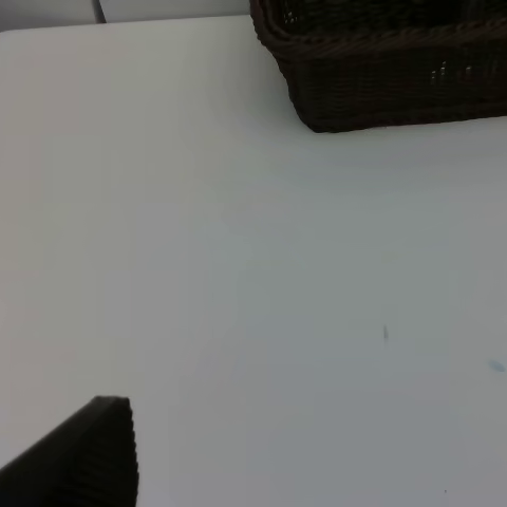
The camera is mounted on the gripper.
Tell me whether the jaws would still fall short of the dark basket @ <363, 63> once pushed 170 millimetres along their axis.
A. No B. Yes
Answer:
B
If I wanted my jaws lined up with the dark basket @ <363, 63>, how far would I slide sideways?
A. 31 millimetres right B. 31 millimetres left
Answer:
A
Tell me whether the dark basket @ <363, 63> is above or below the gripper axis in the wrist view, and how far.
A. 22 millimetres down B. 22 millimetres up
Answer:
B
